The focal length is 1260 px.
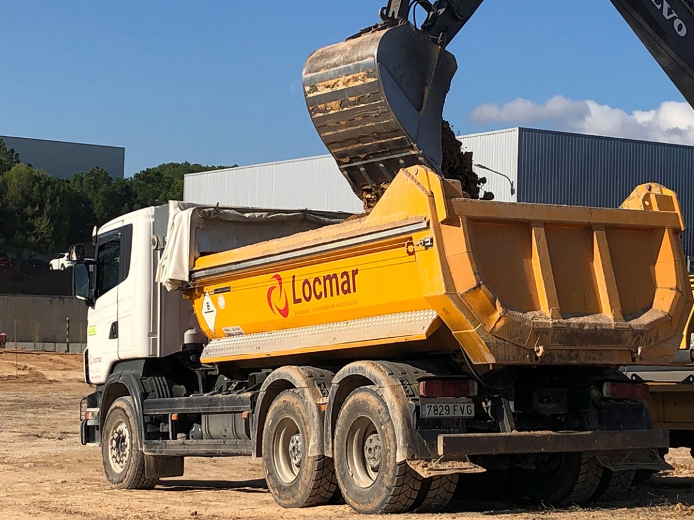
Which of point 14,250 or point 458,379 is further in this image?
point 14,250

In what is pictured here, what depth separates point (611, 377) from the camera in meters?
10.3

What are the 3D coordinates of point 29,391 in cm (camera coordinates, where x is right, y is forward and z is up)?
(-834, 3325, -347)

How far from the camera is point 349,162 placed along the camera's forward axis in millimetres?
11860

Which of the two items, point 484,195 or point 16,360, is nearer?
point 484,195

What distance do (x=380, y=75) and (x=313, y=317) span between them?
2203 millimetres

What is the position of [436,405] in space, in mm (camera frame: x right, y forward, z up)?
(674, 9495, -1097)

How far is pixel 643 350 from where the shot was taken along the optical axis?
990cm

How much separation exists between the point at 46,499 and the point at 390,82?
512cm

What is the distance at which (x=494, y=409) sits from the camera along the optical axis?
986cm

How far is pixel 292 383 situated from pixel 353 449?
105cm

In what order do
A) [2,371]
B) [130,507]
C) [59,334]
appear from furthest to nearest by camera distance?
[59,334] > [2,371] > [130,507]

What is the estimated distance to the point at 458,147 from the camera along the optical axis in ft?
39.3

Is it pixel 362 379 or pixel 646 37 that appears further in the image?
pixel 646 37

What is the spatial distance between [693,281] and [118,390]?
6283 millimetres

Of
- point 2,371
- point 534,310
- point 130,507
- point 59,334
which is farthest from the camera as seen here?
point 59,334

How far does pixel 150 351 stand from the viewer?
13.1 meters

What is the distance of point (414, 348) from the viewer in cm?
995

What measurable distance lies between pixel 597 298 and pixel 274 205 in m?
37.6

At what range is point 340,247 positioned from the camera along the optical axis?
1021 cm

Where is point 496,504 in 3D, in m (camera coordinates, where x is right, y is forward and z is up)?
(1.30, 11.01, -2.13)

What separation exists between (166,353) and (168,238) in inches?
47.0

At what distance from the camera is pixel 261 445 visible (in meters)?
11.2
